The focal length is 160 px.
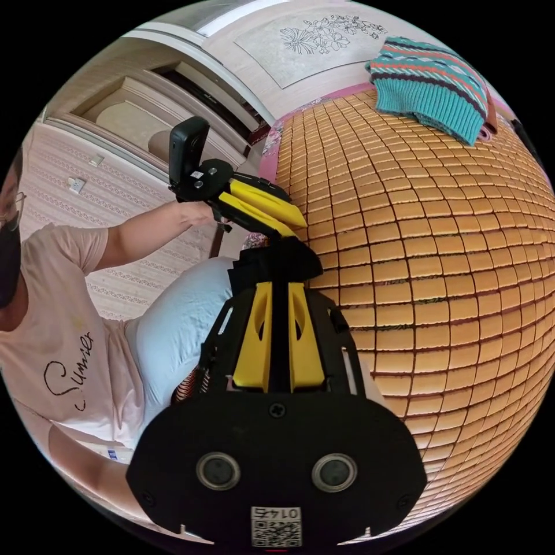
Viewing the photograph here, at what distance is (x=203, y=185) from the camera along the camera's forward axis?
6.44 inches

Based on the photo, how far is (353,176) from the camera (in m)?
0.189

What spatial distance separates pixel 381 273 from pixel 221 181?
0.679 feet

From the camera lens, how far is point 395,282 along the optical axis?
12.9 cm

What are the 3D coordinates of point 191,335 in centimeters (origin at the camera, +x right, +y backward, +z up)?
(-16.8, -27.7, -10.0)

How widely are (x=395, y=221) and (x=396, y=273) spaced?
0.061m

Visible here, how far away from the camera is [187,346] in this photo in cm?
28.1

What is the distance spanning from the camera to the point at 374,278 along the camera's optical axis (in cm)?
14.2

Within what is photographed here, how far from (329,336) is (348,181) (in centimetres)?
22.3

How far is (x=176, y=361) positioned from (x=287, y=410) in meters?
0.347

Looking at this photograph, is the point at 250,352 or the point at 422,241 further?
the point at 422,241

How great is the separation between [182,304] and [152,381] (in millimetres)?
204

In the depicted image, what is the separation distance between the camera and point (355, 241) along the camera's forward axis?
16.5 cm

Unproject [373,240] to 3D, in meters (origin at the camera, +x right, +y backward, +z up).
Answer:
(0.101, -0.152, 0.045)

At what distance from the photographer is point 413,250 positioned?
0.125 meters

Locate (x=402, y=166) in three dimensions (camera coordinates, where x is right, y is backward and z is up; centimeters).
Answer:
(16.9, -14.7, 15.9)

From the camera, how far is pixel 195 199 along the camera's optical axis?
0.524 feet

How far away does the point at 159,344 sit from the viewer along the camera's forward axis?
26.4 cm

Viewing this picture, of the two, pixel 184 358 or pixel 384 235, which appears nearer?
pixel 384 235

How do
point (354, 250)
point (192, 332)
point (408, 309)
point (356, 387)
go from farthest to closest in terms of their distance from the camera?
1. point (192, 332)
2. point (354, 250)
3. point (408, 309)
4. point (356, 387)

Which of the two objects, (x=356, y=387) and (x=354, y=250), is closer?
(x=356, y=387)

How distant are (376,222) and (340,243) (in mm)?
49

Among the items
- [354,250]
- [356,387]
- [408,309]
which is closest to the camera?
[356,387]
